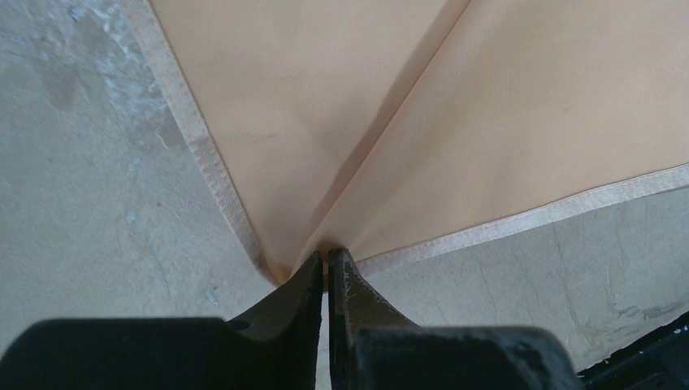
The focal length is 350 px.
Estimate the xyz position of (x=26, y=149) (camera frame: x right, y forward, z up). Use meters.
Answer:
(-0.114, 0.122, 0.017)

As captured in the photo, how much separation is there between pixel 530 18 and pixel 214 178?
0.126 meters

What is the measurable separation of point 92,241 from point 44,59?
0.236 feet

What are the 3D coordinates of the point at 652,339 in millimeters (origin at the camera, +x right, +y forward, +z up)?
(199, 228, -93)

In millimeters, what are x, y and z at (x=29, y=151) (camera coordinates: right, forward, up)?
(-113, 122, 17)

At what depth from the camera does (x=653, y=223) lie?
175 mm

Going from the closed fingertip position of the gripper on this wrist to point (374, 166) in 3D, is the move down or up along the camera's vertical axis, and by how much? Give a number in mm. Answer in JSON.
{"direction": "up", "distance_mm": 38}

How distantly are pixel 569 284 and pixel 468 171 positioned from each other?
10.4cm

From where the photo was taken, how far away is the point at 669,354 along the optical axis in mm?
234

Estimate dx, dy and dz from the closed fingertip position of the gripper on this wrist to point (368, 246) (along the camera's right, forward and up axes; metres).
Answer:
(0.016, 0.012, 0.003)

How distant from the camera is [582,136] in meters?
0.143

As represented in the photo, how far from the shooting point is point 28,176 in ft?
0.415

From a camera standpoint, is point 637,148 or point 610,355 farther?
point 610,355

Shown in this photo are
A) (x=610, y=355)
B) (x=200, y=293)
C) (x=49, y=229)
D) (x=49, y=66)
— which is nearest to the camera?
(x=49, y=66)

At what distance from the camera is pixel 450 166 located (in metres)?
0.143

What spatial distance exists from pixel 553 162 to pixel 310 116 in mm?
104

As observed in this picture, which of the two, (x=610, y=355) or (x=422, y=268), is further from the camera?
(x=610, y=355)

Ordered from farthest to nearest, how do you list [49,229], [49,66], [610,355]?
1. [610,355]
2. [49,229]
3. [49,66]

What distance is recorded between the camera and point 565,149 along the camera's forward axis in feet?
0.477

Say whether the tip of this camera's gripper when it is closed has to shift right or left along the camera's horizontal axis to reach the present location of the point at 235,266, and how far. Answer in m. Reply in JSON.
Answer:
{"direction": "left", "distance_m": 0.044}

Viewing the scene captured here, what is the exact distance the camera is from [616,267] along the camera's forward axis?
189mm

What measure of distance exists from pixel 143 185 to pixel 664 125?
0.698 feet

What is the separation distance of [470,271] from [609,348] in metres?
0.138

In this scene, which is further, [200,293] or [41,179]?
[200,293]

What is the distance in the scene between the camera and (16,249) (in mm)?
142

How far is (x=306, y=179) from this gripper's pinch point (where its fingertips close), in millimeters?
35

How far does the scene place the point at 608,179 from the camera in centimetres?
15.7
